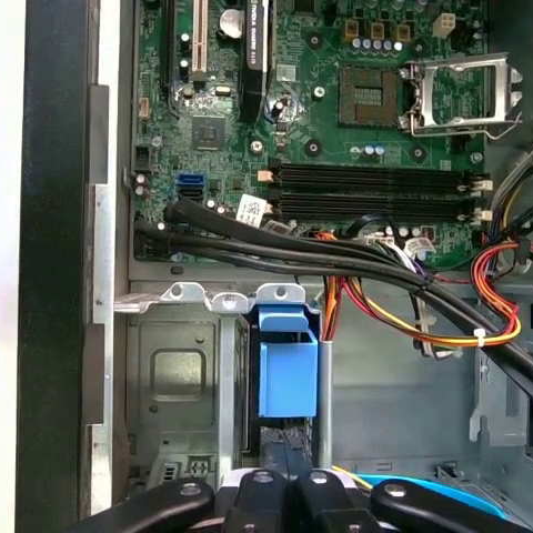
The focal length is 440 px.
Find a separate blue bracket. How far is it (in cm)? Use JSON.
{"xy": [289, 363], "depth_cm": 15.6}
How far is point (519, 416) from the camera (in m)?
0.268
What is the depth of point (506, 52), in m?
0.283
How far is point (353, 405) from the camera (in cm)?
32.0
